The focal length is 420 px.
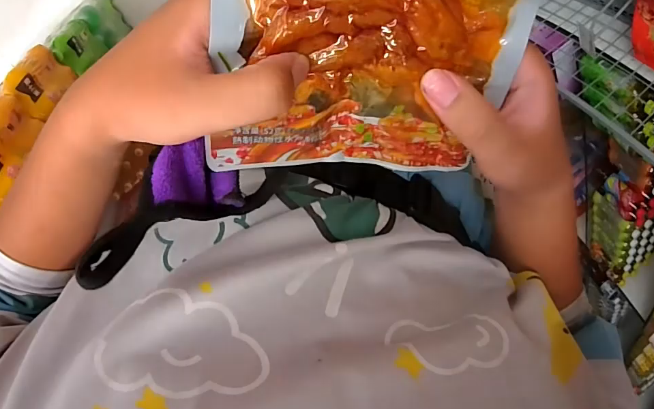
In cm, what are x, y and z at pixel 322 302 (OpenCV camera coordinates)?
(-0.2, 5.6, 23.4)

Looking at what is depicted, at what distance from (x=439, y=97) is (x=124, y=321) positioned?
0.610 ft

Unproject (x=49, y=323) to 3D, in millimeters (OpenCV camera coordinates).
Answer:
(-170, 80, 212)

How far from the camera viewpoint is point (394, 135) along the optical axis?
0.209 metres

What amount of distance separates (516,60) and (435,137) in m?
0.060

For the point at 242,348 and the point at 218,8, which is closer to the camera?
the point at 218,8

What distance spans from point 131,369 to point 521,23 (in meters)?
0.248

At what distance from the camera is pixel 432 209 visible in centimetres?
29.5

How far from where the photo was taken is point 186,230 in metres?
0.261

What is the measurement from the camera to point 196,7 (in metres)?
0.156

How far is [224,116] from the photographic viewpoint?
0.157m

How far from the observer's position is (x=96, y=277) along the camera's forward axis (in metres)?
0.152

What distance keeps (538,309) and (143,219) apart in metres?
0.257

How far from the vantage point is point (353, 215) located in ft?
0.851

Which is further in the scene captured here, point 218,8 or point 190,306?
point 190,306

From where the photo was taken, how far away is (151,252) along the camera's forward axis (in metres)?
0.252

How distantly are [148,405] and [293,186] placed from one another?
16.2 centimetres

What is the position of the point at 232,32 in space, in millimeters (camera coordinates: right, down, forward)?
(-40, -74, 166)

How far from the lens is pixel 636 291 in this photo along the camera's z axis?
4.728 feet

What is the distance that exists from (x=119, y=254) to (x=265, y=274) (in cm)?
8.6
